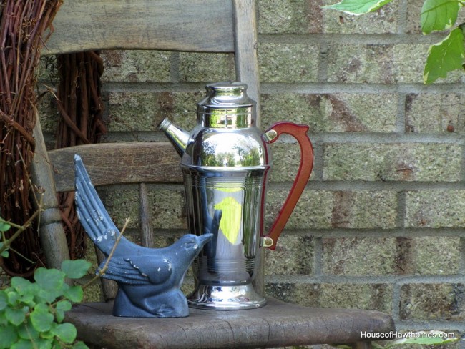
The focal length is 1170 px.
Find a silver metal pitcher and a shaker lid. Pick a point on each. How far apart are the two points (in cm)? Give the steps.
Silver metal pitcher: pixel (232, 194), depth ≈ 155.8 cm
Shaker lid: pixel (227, 106), depth ≈ 155.6 cm
Gap across the image ≈ 11.7 cm
Depth gap = 155.8 − 155.6 = 0.2 cm
Distance = √(gap across the image² + depth gap²) = √(11.7² + 0.2²) = 11.7 cm
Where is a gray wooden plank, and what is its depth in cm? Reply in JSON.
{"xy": [117, 163], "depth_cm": 169.5}
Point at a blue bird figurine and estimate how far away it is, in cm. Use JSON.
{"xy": [137, 262], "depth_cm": 147.2}
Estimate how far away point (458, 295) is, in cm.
194.8
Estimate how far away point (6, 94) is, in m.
1.485
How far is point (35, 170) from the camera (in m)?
1.580
